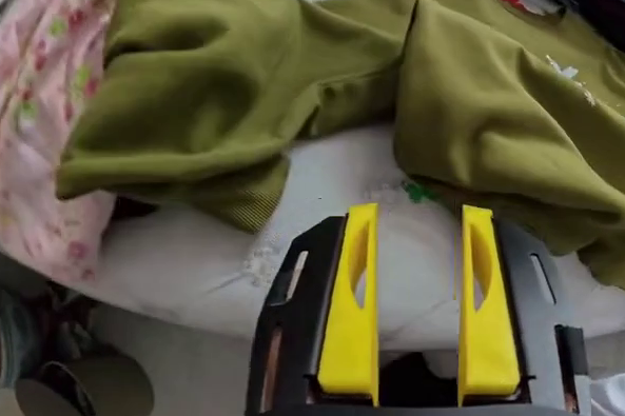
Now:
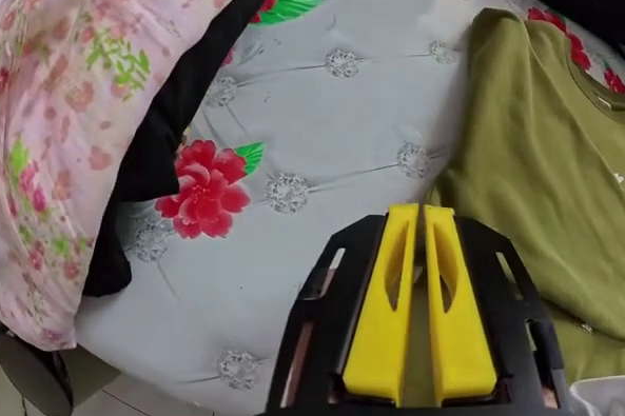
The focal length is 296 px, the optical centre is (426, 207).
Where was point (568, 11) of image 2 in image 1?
out of view
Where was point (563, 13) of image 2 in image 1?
out of view
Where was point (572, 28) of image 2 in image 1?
out of view
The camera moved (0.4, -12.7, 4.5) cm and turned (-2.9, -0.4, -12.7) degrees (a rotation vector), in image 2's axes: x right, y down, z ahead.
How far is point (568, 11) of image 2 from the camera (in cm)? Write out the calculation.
Match in image 1: out of view, so can't triangulate
Depth ≈ 49.8 cm
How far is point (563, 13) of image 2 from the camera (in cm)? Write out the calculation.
Match in image 1: out of view, so can't triangulate
Depth ≈ 50.9 cm
